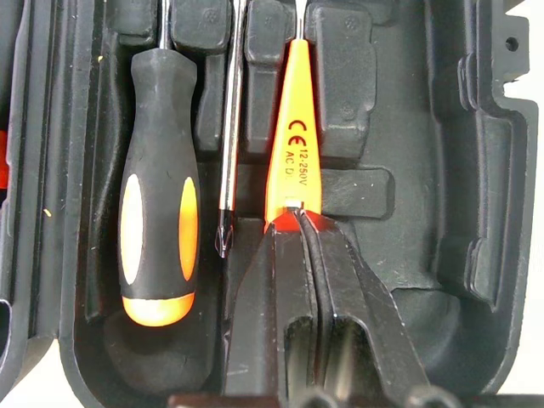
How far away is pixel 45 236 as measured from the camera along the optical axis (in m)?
0.09

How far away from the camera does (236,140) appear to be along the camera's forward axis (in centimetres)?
10.4

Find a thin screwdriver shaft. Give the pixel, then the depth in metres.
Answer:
(228, 161), 0.103 metres

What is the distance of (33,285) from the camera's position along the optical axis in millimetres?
86

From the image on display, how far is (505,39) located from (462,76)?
0.052 ft

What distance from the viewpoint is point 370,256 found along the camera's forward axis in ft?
0.39

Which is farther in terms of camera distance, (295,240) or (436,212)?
(436,212)

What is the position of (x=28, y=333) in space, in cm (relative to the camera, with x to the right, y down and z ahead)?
(-6.2, 3.2, 8.4)

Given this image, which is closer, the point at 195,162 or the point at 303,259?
the point at 303,259

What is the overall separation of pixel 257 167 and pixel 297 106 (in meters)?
0.02

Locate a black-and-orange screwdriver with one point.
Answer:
[157, 220]

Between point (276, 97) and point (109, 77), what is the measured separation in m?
0.05

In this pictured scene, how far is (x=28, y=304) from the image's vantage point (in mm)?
85

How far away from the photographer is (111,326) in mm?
101

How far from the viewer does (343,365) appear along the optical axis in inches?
2.38

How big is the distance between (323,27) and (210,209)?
0.07 meters

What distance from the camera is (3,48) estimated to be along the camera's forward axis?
0.09 meters

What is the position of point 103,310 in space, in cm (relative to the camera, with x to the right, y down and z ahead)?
(-4.9, 3.0, 9.6)
